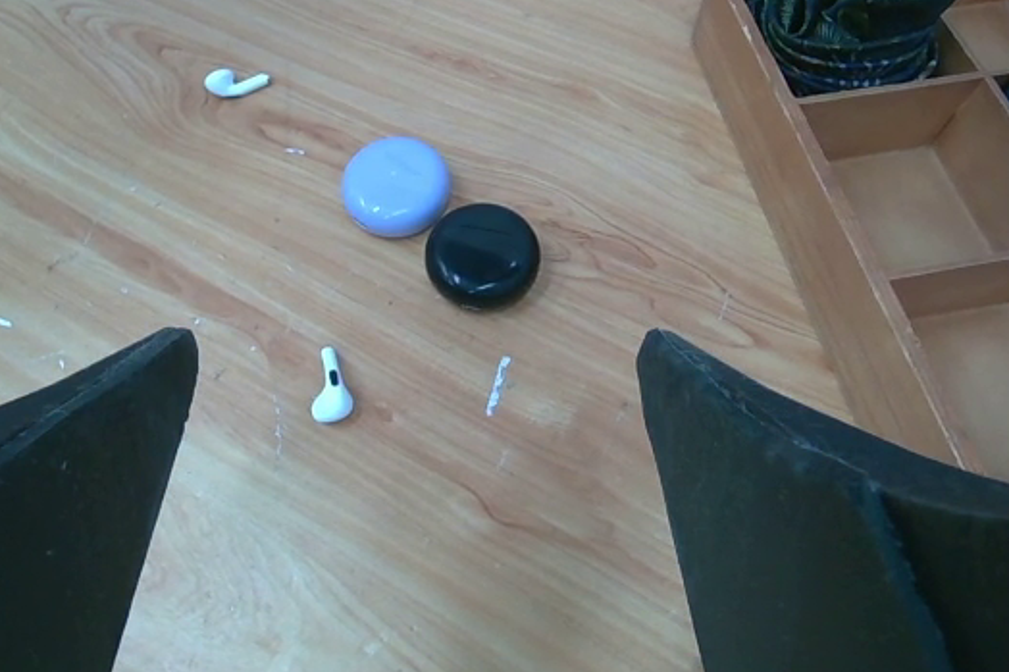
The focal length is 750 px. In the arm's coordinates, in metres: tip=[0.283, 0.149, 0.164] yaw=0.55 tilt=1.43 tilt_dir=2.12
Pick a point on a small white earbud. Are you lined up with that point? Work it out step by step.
Small white earbud: pixel (334, 405)
Where the gripper would land, going straight down: (441, 524)
Offset right in the image ≈ -0.042 m
Offset up in the image ≈ 0.042 m
Image right, in the arm's axes = (cos(yaw), sin(yaw)) = (cos(0.55), sin(0.55)) = (0.853, 0.523)
Image up, in the arm's axes = (-sin(yaw), cos(yaw)) = (-0.523, 0.853)
Move = offset right · image right + offset up · image up = -0.042 · (0.853, 0.523) + 0.042 · (-0.523, 0.853) = (-0.058, 0.014) m
New position = tip + move = (0.283, 0.149) + (-0.058, 0.014) = (0.225, 0.163) m
Distance to move = √((-0.058)² + 0.014²) = 0.060 m
Lined up (within 0.02 m)? 0.060 ≥ 0.02, so no
